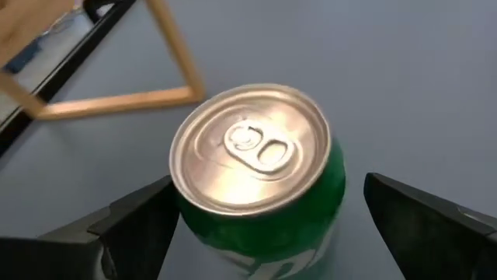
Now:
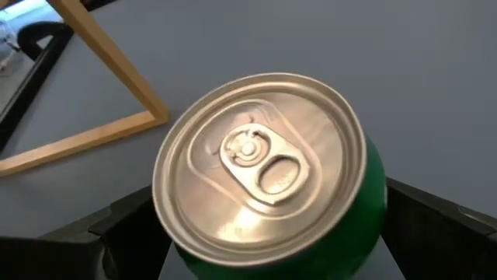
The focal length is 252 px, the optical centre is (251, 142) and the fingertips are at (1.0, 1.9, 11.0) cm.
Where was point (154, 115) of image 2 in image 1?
[191, 91]
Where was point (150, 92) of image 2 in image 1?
[192, 69]
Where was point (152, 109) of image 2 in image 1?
[191, 86]
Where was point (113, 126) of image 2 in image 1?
[153, 95]
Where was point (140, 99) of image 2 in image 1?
[184, 74]
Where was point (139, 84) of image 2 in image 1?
[186, 62]
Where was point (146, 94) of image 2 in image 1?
[189, 70]
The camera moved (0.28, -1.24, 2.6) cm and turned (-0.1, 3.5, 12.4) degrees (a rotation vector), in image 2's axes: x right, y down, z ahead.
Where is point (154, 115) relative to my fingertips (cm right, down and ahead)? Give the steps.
Same point in image 1: (191, 91)
Lens distortion: small
With the camera's turn undone = (191, 91) rotated by (0.1, -3.5, -12.4) degrees = (165, 106)
Shift in x = 165 − 154 = 11 px
Pixels from centre = 165 − 251 = -86 px
Depth = (focal length × move right − pixels from centre × move ahead) / shift = (252 × 0.28 − (-86) × 2.6) / 11 = (70.56 − (-223.6)) / 11 = 294.16 / 11 = 26.7 cm
Right of the camera = (x − centre x) × depth / focal length = (154 − 251) × 26.7 / 252 = -10.3 cm
Down from the camera = (y − centre y) × depth / focal length = (115 − 142) × 26.7 / 252 = -2.9 cm
Offset = (right, down, depth) − fingertips = (-10.3, -2.9, 26.7) − (1.0, 1.9, 11.0) = (-11.3, -4.8, 15.7) cm
Is that point where the fingertips would close? no
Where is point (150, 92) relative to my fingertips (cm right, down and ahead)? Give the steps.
Same point in image 1: (192, 69)
Lens distortion: small, but the parallax is too slight for a reliable depth
Depth by eye ≈ 24.1 cm
Right of the camera = (x − centre x) × depth / focal length = (150 − 251) × 24.1 / 252 = -9.7 cm
Down from the camera = (y − centre y) × depth / focal length = (92 − 142) × 24.1 / 252 = -4.8 cm
Offset = (right, down, depth) − fingertips = (-9.7, -4.8, 24.1) − (1.0, 1.9, 11.0) = (-10.7, -6.7, 13.1) cm
Is that point where the fingertips would close? no
